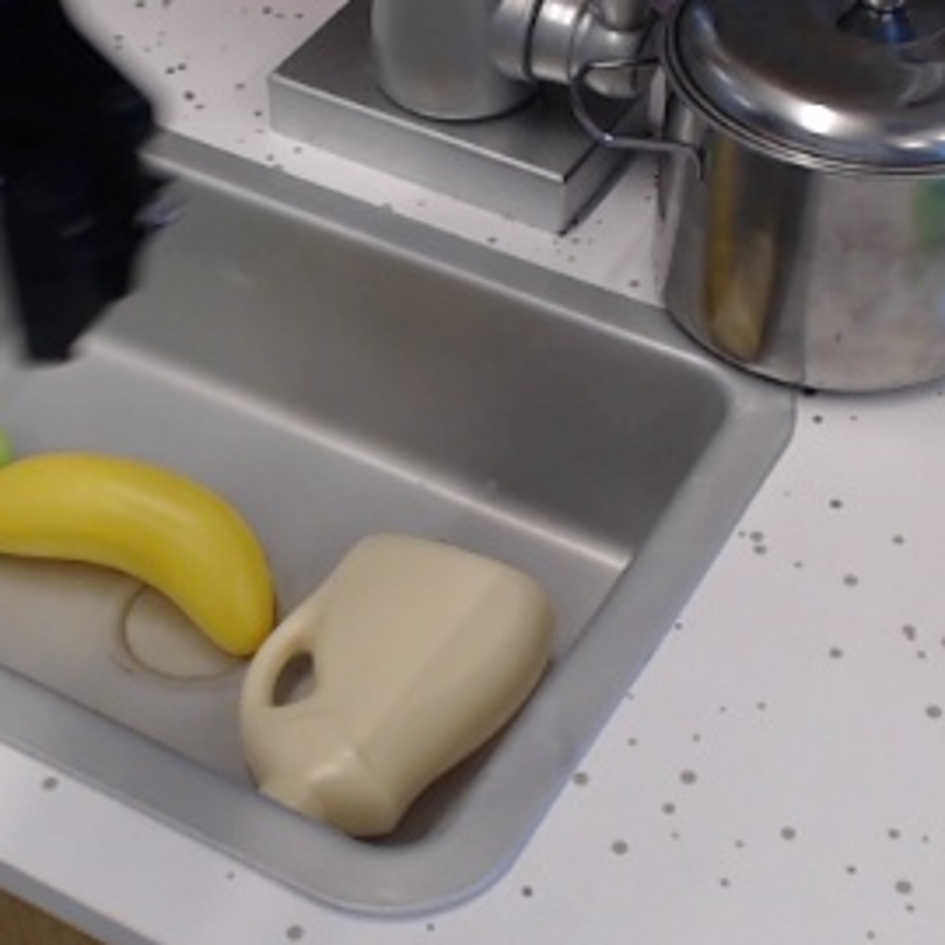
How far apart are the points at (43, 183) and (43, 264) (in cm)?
1.8
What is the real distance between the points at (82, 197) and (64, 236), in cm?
0.7
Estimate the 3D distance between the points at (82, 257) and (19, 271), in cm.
1.3
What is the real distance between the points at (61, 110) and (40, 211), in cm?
2.0
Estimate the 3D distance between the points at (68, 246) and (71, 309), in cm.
1.9
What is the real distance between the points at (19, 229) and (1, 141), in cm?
1.6
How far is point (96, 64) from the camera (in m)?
0.36
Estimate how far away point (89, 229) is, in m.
0.38
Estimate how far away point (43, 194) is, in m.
0.36
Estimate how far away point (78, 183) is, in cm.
36.5
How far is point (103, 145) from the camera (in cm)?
36.0
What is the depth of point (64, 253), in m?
0.37
